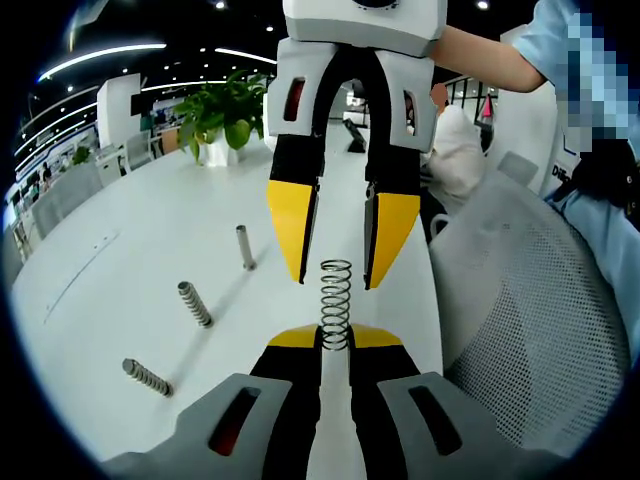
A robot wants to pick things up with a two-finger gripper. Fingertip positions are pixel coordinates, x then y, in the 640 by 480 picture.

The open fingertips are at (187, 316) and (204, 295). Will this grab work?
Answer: Yes

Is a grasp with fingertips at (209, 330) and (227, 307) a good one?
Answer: No

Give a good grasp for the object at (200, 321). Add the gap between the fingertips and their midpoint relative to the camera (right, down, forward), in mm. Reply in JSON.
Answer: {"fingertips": [[181, 311], [212, 301]], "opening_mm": 34, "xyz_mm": [-122, 67, 161]}

